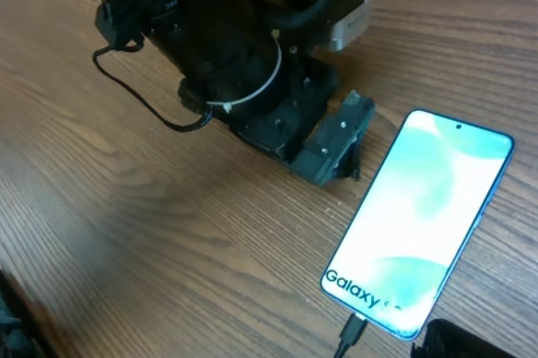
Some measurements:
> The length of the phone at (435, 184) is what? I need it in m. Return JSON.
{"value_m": 0.158}
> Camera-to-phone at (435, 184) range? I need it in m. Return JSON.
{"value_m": 0.305}
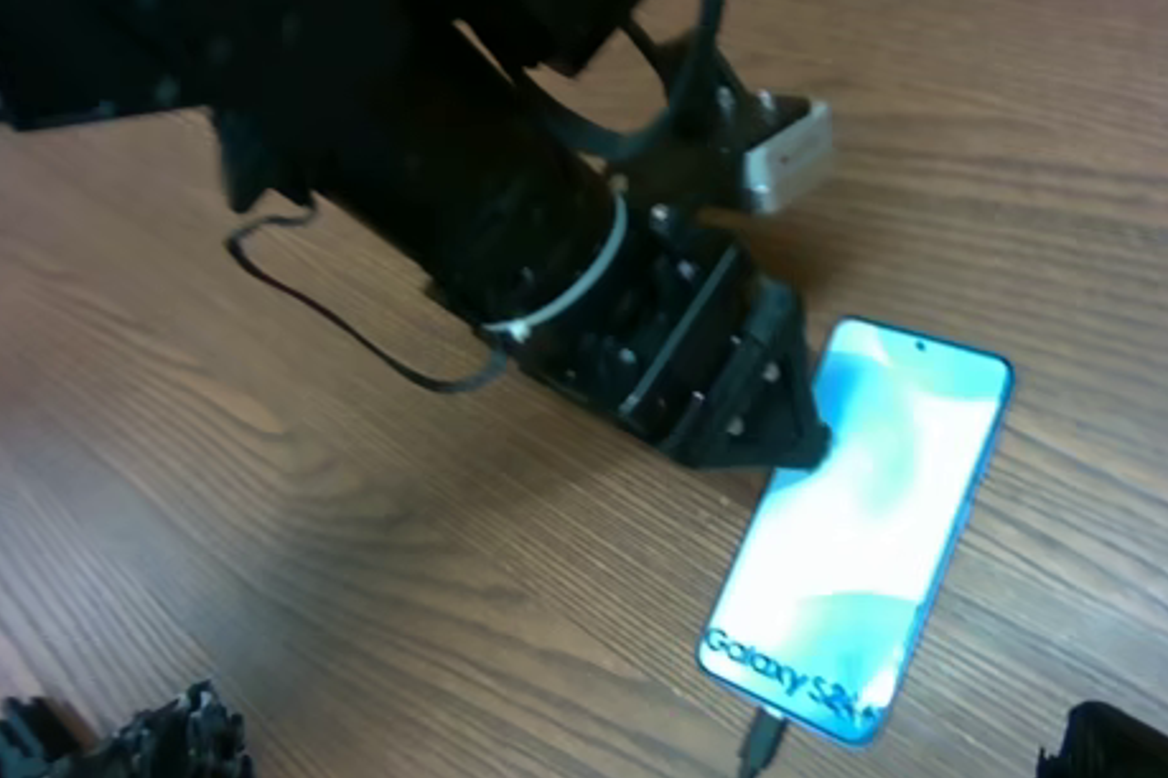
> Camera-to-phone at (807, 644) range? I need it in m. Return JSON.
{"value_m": 0.318}
